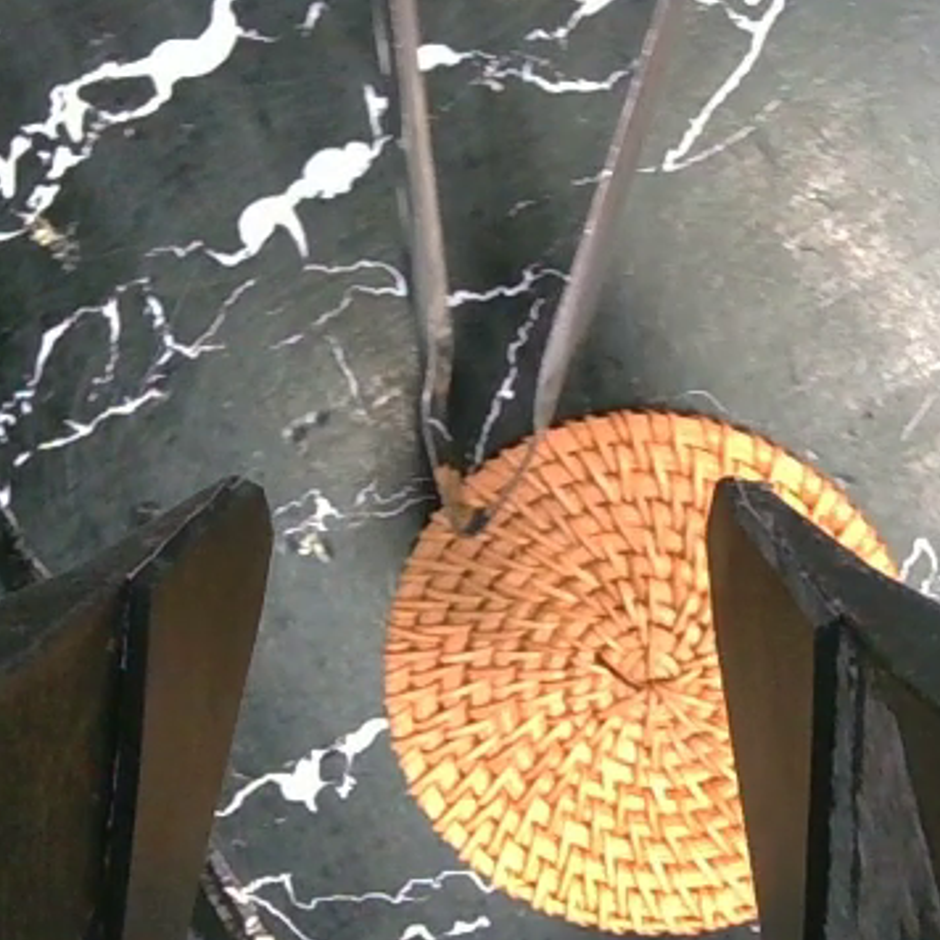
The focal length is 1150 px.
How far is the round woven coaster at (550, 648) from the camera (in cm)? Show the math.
True span ≈ 9.7 cm
Edges: (518, 895), (710, 423)
Apparent span = √((710 - 518)² + (895 - 423)²) = 510 px
Depth = focal length · true span / apparent span = 1150 · 9.7 / 510 = 21.9 cm
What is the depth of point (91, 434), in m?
0.22
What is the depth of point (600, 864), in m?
0.21
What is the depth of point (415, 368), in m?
0.21
